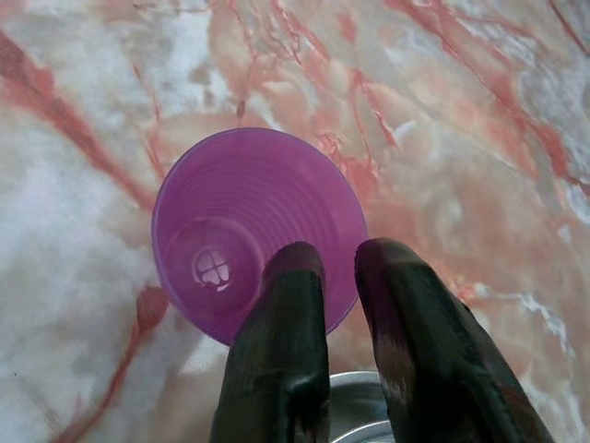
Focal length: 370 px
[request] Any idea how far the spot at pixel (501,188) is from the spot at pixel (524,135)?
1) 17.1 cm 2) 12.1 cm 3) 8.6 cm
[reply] 3)
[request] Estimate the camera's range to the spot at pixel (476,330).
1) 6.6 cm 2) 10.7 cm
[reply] 1)
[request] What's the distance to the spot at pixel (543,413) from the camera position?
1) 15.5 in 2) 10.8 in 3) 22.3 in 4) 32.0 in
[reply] 2)
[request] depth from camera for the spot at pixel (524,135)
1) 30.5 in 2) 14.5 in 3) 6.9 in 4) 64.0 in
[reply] 2)
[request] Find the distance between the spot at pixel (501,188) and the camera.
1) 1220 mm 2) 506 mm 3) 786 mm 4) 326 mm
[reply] 4)
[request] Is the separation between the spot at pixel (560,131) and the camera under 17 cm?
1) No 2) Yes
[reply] 1)
